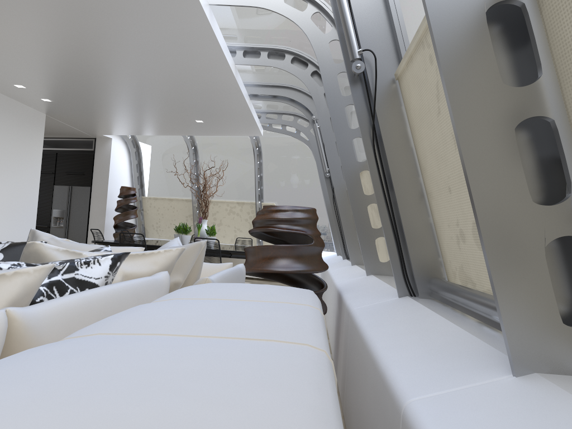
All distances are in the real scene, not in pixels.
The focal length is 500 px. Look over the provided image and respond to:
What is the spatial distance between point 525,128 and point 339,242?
20.0ft

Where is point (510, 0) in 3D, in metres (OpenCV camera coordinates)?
(0.55, -0.53, 1.22)

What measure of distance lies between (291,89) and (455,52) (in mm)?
6354

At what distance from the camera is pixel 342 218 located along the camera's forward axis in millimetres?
5811

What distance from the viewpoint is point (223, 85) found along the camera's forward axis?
21.1ft

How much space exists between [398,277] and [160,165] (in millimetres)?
9827

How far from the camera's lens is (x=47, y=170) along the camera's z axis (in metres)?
11.4

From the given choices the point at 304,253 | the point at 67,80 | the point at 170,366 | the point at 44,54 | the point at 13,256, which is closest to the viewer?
the point at 170,366

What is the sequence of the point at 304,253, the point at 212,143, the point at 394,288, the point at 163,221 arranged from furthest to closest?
the point at 163,221
the point at 212,143
the point at 304,253
the point at 394,288

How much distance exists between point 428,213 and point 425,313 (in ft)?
2.24

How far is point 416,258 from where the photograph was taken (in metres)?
2.63

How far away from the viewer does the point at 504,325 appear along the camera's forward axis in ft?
3.87

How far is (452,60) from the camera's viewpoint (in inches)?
47.8

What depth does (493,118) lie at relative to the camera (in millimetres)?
1203

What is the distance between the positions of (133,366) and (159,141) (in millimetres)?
11400

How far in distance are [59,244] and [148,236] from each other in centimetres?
1005

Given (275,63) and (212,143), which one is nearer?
(275,63)

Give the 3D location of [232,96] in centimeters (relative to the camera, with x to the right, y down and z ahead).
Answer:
(-74, -165, 690)

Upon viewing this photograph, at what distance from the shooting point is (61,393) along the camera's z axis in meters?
0.47

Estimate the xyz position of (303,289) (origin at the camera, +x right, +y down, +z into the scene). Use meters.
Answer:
(0.06, 0.24, 1.61)

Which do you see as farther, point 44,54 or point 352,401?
point 44,54

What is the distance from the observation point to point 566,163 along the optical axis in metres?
1.19

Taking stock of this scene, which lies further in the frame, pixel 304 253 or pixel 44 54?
pixel 44 54
